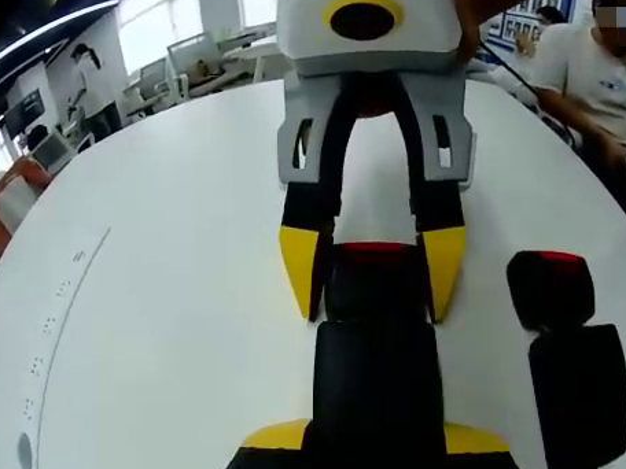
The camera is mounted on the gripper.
- camera to the surface at (224, 231) distance pls
Give it in centimetres. Number only.
= 22.5
- If I drew a straight line from the surface at (223, 347) to the surface at (246, 296), how long would it be? Give it in centimetres. Number only.
= 3.5
- Is the camera more than 10cm away from the surface at (221, 177)?
= Yes
- i need the depth for the surface at (542, 141)
Give it in centimetres. Number only.
= 29.1
